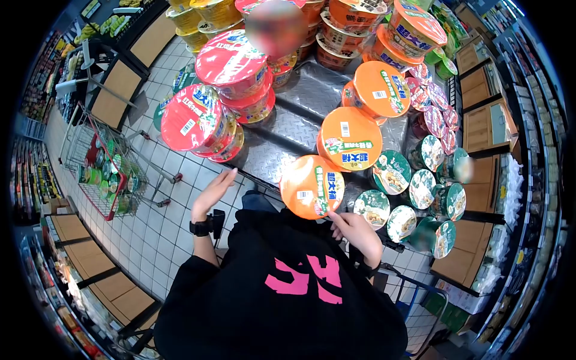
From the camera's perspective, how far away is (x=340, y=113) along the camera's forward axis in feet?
1.281

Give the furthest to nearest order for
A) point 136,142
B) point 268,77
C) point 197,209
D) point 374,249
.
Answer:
1. point 136,142
2. point 268,77
3. point 197,209
4. point 374,249

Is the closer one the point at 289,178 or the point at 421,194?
the point at 289,178

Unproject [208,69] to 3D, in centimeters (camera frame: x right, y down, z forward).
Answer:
(-15.9, -20.4, 27.9)

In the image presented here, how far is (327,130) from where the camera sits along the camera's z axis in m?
0.391

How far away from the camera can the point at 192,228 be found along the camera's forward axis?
13.66 inches

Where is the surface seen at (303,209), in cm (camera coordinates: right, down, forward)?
(2.6, 7.4, 41.8)

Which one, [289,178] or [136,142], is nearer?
[289,178]

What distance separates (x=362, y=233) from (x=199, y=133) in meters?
0.373

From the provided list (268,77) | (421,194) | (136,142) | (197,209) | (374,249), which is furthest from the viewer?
(136,142)

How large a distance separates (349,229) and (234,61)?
397mm

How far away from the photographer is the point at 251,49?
0.283 m

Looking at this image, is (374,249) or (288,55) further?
(288,55)

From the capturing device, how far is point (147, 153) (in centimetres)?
143.8

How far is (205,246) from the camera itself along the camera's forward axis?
36.7cm

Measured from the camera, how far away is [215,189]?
0.393m

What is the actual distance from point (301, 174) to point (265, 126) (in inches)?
10.61

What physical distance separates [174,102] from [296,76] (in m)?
0.412

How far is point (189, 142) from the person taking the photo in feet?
1.044

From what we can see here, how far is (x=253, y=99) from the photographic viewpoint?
38.7 centimetres

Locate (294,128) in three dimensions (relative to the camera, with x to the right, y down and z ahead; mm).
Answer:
(8, -164, 601)

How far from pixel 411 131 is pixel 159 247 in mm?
2188

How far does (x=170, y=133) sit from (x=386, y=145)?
635mm
